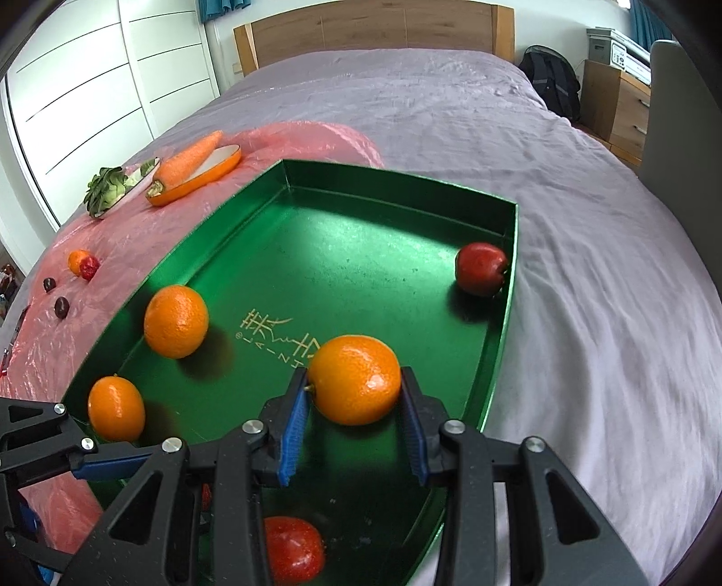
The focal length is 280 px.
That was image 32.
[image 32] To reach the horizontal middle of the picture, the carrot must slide right.
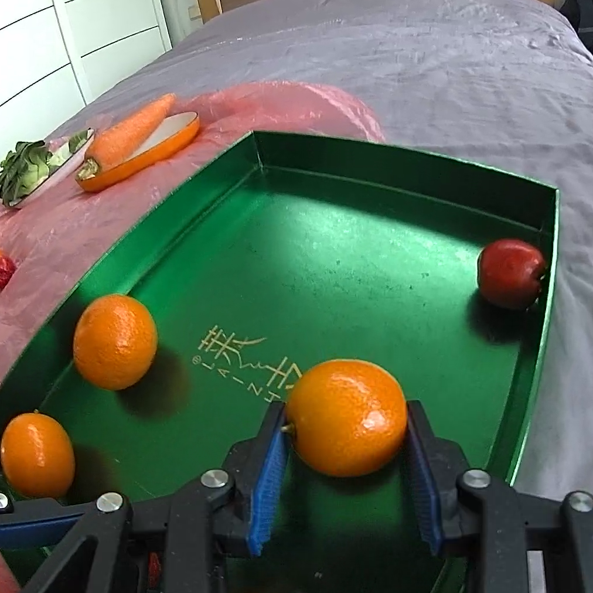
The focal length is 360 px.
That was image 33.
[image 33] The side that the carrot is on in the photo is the left.
